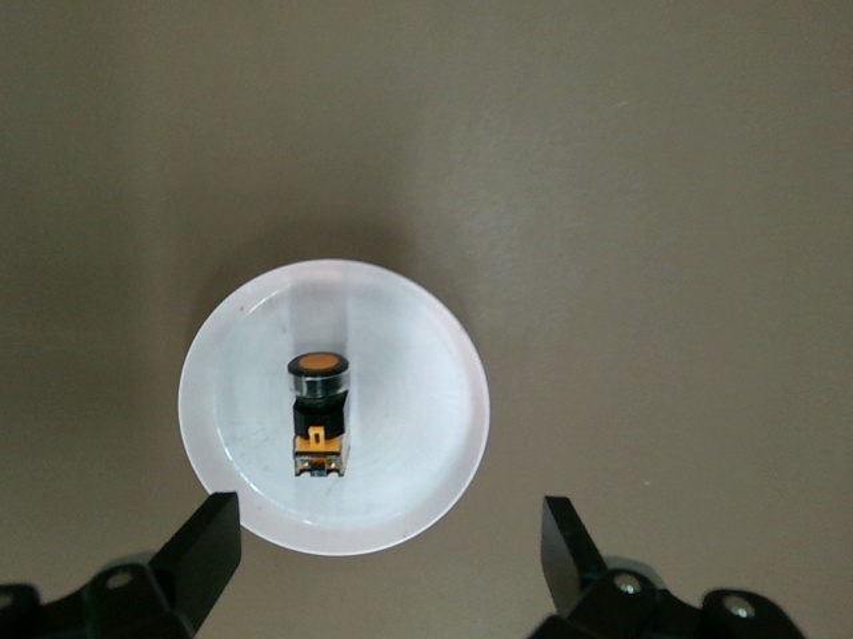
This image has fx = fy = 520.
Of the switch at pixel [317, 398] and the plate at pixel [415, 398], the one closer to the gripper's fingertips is the switch.
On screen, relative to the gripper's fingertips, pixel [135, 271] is higher.
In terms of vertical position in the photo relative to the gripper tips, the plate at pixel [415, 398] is further up.
